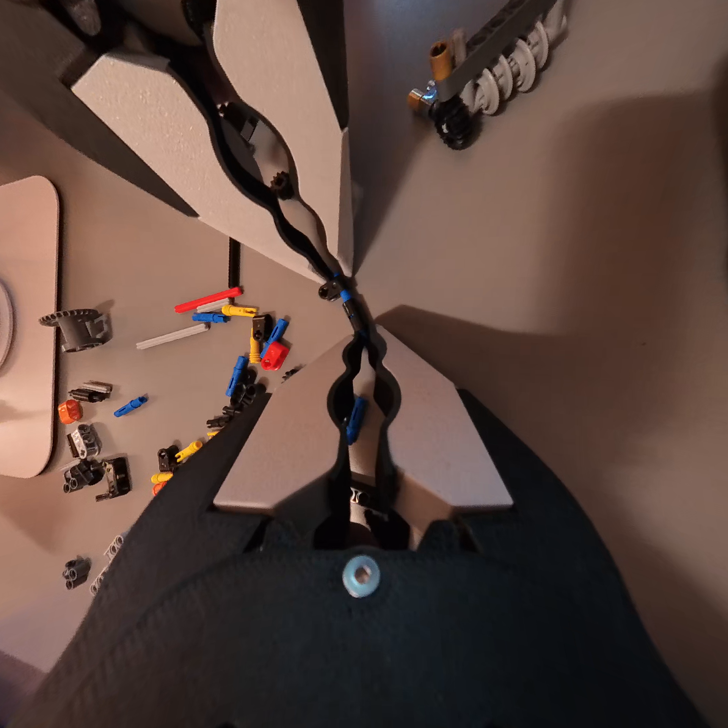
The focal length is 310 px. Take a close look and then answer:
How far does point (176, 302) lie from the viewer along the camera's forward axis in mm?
192

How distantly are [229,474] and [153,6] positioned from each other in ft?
0.411

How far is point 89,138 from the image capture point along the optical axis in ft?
0.289

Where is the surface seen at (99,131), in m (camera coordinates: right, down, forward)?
(-0.076, -0.066, 0.087)

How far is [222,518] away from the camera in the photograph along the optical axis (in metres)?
0.061

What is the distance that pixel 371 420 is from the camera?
0.500 ft

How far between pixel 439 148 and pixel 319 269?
0.269 ft

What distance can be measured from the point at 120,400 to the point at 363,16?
10.47 inches

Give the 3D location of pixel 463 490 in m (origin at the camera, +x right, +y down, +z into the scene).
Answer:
(0.022, 0.027, 0.066)

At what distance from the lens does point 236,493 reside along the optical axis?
6.6 centimetres

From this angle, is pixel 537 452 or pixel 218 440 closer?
pixel 218 440

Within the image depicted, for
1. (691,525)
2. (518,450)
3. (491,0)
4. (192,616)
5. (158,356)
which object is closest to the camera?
(192,616)

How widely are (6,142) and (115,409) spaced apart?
0.250 meters

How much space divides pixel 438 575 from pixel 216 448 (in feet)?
0.187

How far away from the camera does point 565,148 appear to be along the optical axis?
12.9 centimetres

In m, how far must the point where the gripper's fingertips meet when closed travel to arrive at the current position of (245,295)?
0.077

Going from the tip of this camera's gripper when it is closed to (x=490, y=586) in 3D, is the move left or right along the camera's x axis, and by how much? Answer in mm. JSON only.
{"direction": "right", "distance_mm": 20}

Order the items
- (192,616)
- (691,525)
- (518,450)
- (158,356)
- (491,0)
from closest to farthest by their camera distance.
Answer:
(192,616), (518,450), (691,525), (491,0), (158,356)

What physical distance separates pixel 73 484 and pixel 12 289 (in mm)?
162

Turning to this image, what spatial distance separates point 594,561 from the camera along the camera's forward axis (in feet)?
0.178

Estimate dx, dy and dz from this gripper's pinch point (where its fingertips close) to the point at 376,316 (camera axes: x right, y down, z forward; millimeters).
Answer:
(6, -8, 1)

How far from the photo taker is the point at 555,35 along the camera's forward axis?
0.122 m

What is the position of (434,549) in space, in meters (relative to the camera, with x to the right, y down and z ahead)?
(0.013, 0.034, 0.056)

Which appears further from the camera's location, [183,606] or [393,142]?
[393,142]

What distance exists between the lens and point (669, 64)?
0.119m

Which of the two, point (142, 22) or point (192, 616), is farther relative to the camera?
point (142, 22)

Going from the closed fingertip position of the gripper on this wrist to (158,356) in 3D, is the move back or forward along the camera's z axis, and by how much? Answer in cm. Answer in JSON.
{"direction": "forward", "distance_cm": 4.4}
